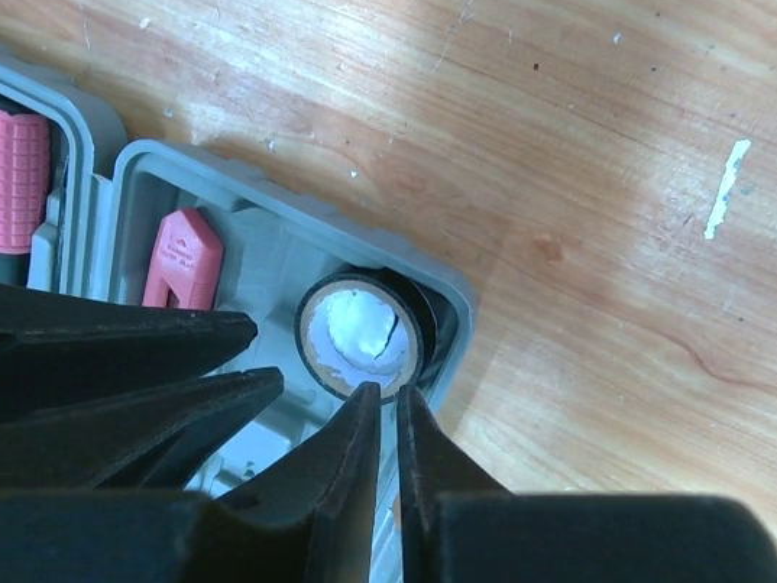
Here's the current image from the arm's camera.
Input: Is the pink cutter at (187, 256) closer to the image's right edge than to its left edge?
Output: no
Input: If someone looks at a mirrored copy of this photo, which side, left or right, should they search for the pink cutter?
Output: right
